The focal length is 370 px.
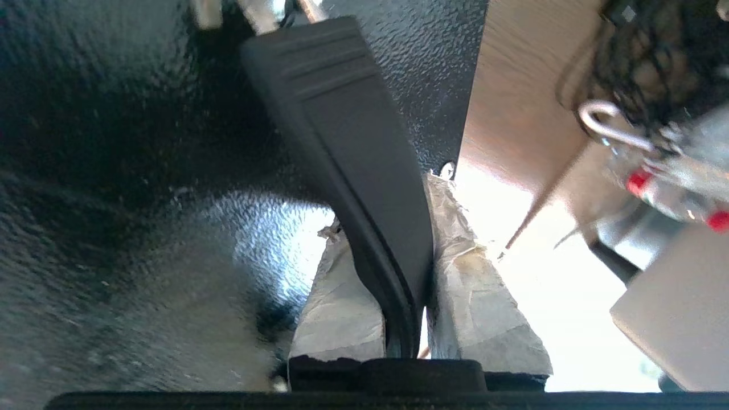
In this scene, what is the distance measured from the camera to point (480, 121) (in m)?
0.574

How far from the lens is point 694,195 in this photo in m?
0.559

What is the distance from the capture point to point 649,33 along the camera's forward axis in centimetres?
57.7

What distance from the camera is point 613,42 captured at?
570 mm

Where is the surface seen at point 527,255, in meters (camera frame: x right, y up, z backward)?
(0.360, -0.110, -0.819)

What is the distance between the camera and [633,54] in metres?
0.593

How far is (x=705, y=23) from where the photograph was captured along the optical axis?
1.840 ft

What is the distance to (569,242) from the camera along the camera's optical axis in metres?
0.837

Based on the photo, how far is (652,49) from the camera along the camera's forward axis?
0.596 meters

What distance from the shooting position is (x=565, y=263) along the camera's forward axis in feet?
2.900
